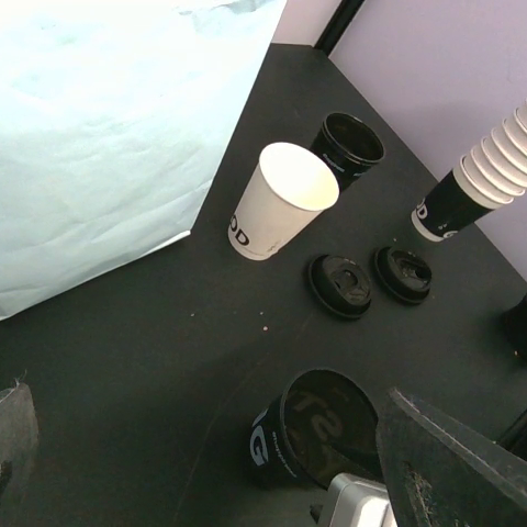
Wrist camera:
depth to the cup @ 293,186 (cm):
46.5
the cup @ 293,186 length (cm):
12.7
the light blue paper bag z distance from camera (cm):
22.4
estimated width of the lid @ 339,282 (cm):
8.2
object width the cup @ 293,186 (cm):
7.6
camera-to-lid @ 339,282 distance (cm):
49.4
